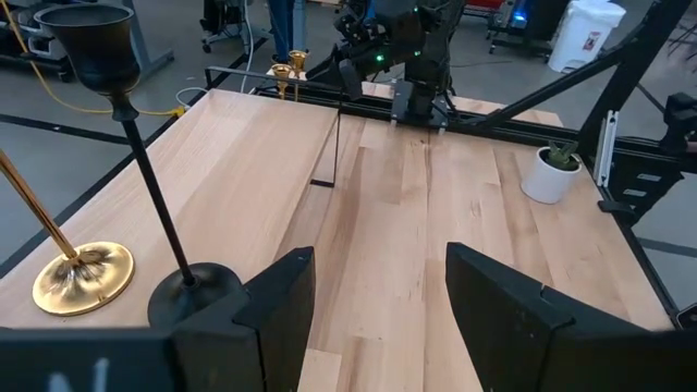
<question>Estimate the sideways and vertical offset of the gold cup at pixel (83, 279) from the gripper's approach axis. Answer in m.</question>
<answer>The in-plane displacement from the gripper axis to the gold cup at pixel (83, 279) amounts to 0.216 m left and 0.093 m down.</answer>
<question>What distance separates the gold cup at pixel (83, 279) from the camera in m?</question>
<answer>The gold cup at pixel (83, 279) sits about 0.267 m away.</answer>
